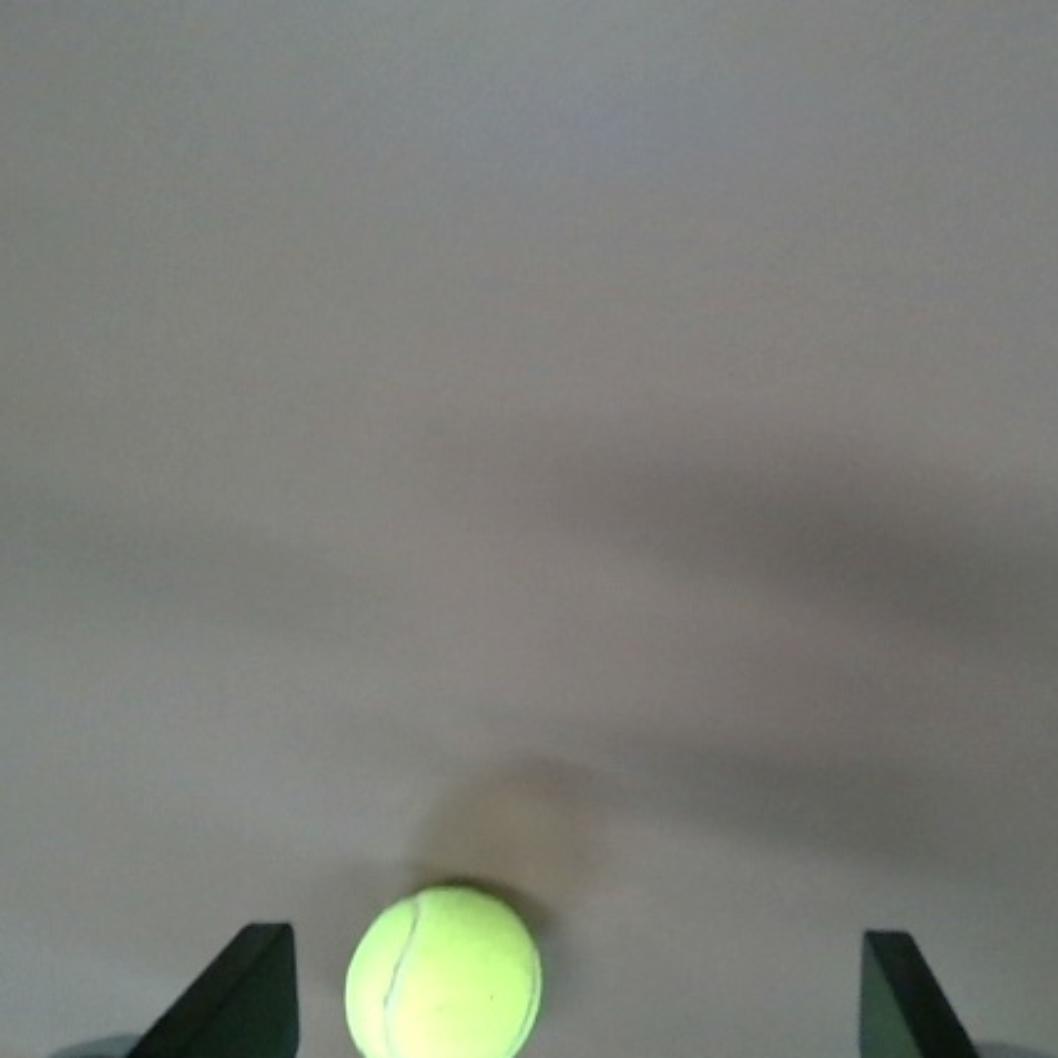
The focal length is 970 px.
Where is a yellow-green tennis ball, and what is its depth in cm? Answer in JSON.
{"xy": [441, 977], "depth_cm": 32.5}
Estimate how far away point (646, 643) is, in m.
0.319
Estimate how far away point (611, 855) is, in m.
0.354
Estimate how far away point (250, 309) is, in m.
0.281
